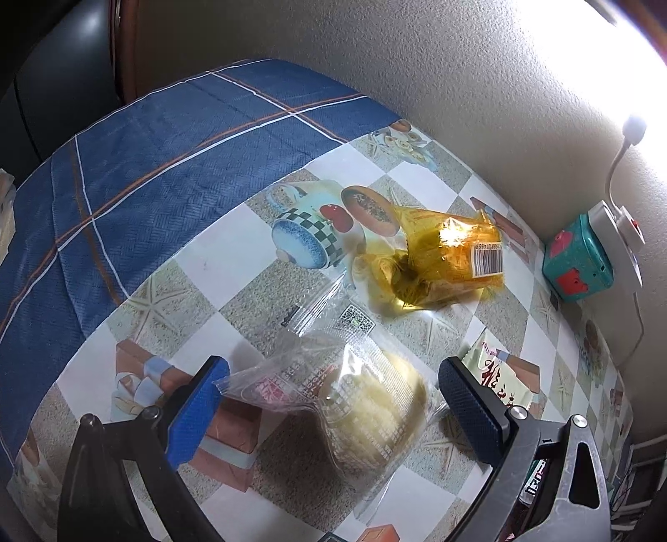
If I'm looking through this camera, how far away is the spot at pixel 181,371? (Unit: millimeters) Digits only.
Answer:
114
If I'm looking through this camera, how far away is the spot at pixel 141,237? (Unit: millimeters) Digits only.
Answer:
135
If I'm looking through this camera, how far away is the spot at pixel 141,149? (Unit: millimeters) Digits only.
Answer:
165
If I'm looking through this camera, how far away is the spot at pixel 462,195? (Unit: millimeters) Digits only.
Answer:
245
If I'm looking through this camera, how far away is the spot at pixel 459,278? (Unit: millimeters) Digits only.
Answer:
150
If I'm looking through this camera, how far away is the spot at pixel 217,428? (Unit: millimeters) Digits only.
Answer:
107
